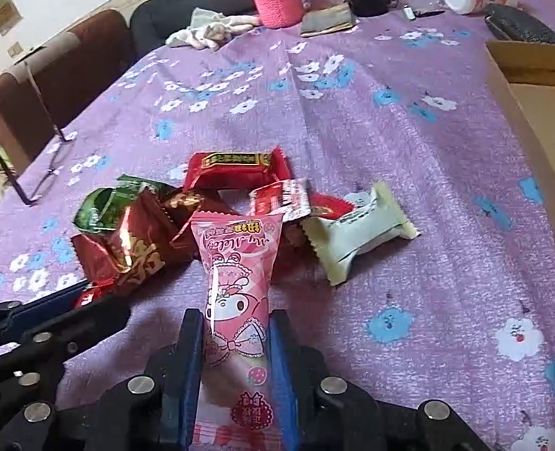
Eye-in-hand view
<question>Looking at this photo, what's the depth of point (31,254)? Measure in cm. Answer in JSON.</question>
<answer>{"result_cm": 26}</answer>
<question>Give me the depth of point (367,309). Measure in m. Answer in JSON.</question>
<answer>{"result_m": 0.15}</answer>
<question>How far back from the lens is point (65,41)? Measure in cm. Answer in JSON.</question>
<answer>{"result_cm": 122}</answer>
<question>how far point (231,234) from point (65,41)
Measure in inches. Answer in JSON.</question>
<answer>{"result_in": 67}</answer>
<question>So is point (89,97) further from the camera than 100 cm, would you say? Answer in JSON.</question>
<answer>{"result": true}</answer>
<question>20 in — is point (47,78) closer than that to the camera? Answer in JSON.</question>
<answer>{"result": false}</answer>
